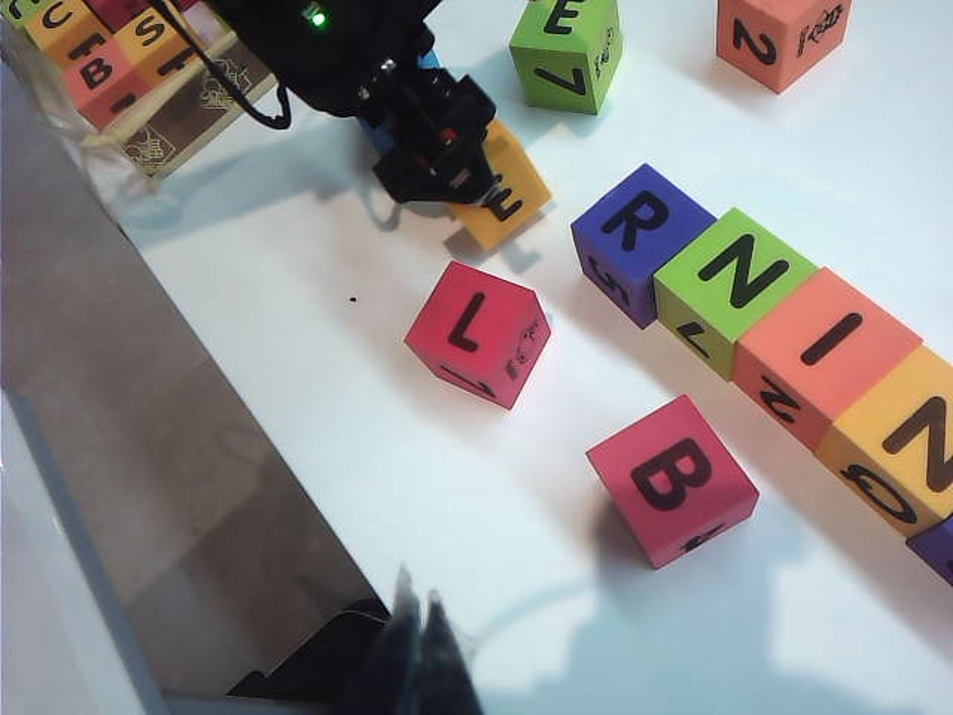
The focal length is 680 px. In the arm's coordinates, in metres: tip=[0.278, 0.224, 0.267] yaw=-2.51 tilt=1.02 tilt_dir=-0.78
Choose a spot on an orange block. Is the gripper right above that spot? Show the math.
Orange block: at (825, 346)
Going straight down, the gripper lands at: (603, 667)
Gap right in the picture ≈ 0.104 m
Gap up in the picture ≈ 0.122 m
Picture right, in the arm's axes = (cos(yaw), sin(yaw)) = (cos(-2.51), sin(-2.51)) = (-0.807, -0.590)
Picture up, in the arm's axes = (-sin(yaw), cos(yaw)) = (0.590, -0.807)
Move = gap right × picture right + gap up × picture up = 0.104 × (-0.807, -0.590) + 0.122 × (0.590, -0.807) = (-0.012, -0.160) m
Target = tip + move = (0.278, 0.224) + (-0.012, -0.160) = (0.266, 0.064) m
Distance to move = √((-0.012)² + (-0.160)²) = 0.160 m
Lined up (within 0.02 m)? 0.160 ≥ 0.02, so no
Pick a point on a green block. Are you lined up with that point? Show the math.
Green block: at (736, 271)
Going straight down, the gripper lands at: (603, 667)
Gap right in the picture ≈ 0.074 m
Gap up in the picture ≈ 0.162 m
Picture right, in the arm's axes = (cos(yaw), sin(yaw)) = (cos(-2.51), sin(-2.51)) = (-0.807, -0.590)
Picture up, in the arm's axes = (-sin(yaw), cos(yaw)) = (0.590, -0.807)
Move = gap right × picture right + gap up × picture up = 0.074 × (-0.807, -0.590) + 0.162 × (0.590, -0.807) = (0.036, -0.174) m
Target = tip + move = (0.278, 0.224) + (0.036, -0.174) = (0.314, 0.050) m
Distance to move = √(0.036² + (-0.174)²) = 0.178 m
Lined up (within 0.02 m)? 0.178 ≥ 0.02, so no
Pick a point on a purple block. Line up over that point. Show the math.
Purple block: at (644, 222)
Going straight down, the gripper lands at: (603, 667)
Gap right in the picture ≈ 0.036 m
Gap up in the picture ≈ 0.195 m
Picture right, in the arm's axes = (cos(yaw), sin(yaw)) = (cos(-2.51), sin(-2.51)) = (-0.807, -0.590)
Picture up, in the arm's axes = (-sin(yaw), cos(yaw)) = (0.590, -0.807)
Move = gap right × picture right + gap up × picture up = 0.036 × (-0.807, -0.590) + 0.195 × (0.590, -0.807) = (0.086, -0.179) m
Target = tip + move = (0.278, 0.224) + (0.086, -0.179) = (0.364, 0.045) m
Distance to move = √(0.086² + (-0.179)²) = 0.199 m
Lined up to begin with (within 0.02 m)? 0.199 ≥ 0.02, so no
